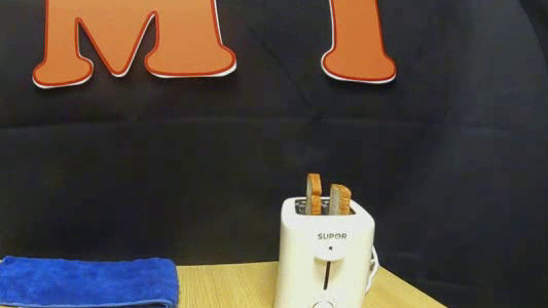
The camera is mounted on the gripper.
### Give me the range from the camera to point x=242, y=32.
54.1 cm.

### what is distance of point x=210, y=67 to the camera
53.6 cm.

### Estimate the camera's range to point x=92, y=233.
52.7 cm.

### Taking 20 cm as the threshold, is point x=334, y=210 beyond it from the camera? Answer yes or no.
Yes.

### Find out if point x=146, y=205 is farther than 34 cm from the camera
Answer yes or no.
Yes.

